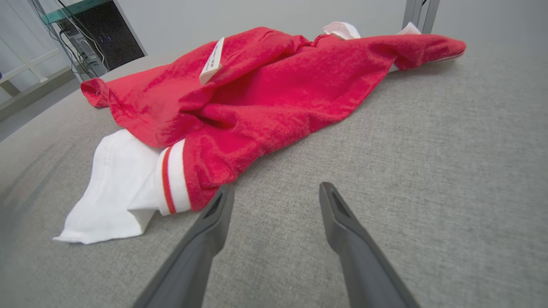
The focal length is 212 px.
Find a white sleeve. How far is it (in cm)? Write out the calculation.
Pixel: (125, 188)
Edges: (96, 242), (144, 144)
Size in pixels = sqrt((144 - 96)^2 + (242 - 144)^2) = 109 px
Real size ≈ 8.2 cm
Depth = focal length * real size / size in pixels = 212 * 8.2 / 109 = 15.9 cm
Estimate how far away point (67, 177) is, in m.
0.20
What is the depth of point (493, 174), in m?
0.11
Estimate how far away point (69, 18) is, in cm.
113.9
